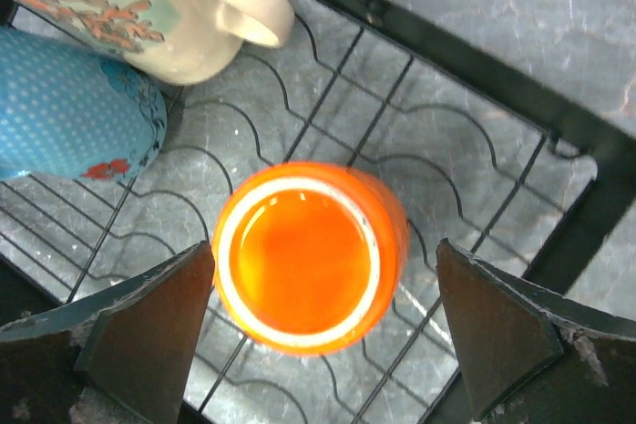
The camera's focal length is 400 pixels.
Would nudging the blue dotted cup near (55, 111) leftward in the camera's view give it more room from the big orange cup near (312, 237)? Yes.
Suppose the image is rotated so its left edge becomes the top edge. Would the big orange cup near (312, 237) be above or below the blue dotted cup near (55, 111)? Below.
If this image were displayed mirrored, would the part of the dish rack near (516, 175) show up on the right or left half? Left.
